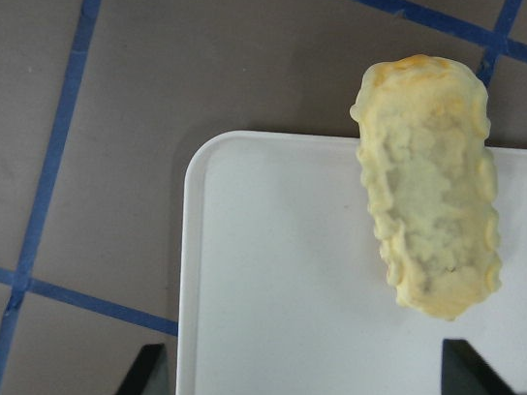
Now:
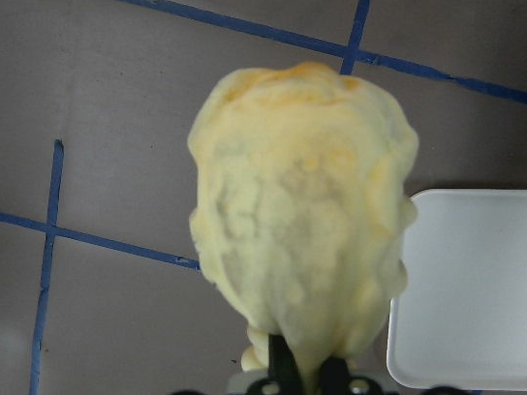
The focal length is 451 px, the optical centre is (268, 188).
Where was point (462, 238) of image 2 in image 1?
[289, 215]
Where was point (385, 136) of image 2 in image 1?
moved
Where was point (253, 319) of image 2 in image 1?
moved
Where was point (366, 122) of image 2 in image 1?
moved
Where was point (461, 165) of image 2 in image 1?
[285, 97]
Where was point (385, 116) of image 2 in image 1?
moved
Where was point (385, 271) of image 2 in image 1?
moved
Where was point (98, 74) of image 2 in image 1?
out of view
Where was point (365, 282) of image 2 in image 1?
moved
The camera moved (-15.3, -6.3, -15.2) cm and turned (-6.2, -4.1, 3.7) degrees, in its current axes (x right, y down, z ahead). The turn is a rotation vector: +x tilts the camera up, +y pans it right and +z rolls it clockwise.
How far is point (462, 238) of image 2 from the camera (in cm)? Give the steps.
Match in image 1: (289, 215)
Lens distortion: small
With the camera's turn undone = (289, 215) rotated by (6.2, 4.1, -3.7) degrees = (322, 164)
Disparity in x = 322 - 462 = -140 px
Pixels from centre = 322 - 268 = 54 px
Depth = (focal length * move right - pixels from centre * move ahead) / disparity = (451 * (-15.3) - 54 * (-15.2)) / (-140) = (-6900.3 - (-820.8)) / (-140) = -6079.5 / (-140) = 43.4 cm
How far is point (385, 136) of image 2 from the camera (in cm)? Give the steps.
Match in image 1: it moved, so can't triangulate
Depth by eye ≈ 14.4 cm
